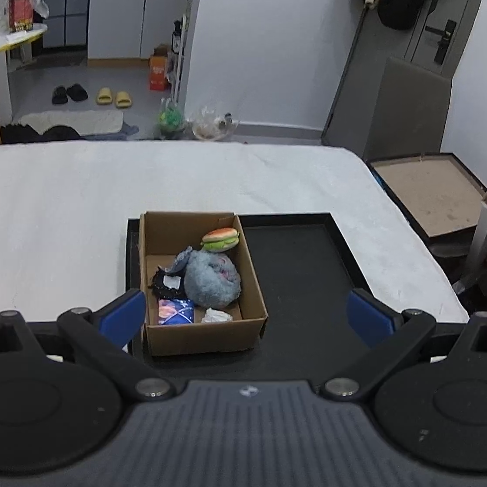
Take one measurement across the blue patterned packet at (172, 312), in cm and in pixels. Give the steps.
True size ≈ 5.0 cm
Endpoints: (158, 312), (194, 312)
Size in the image = 194 - 158 = 36 px
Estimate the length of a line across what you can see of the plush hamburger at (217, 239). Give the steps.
True size ≈ 5.7 cm
Endpoints: (201, 239), (239, 239)
Size in the image = 239 - 201 = 38 px
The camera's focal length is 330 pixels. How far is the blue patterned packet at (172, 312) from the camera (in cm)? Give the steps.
Depth = focal length · true size / size in the image = 330 · 5.0 / 36 = 45.8 cm
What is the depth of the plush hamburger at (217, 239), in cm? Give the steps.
Depth = focal length · true size / size in the image = 330 · 5.7 / 38 = 49.5 cm
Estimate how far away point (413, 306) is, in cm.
56.1
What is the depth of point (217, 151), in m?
0.857
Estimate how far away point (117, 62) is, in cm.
241.8
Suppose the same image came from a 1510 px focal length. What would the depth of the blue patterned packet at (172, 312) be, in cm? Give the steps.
Depth = focal length · true size / size in the image = 1510 · 5.0 / 36 = 209.7 cm
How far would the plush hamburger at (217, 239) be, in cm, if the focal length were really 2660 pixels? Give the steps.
Depth = focal length · true size / size in the image = 2660 · 5.7 / 38 = 399.0 cm
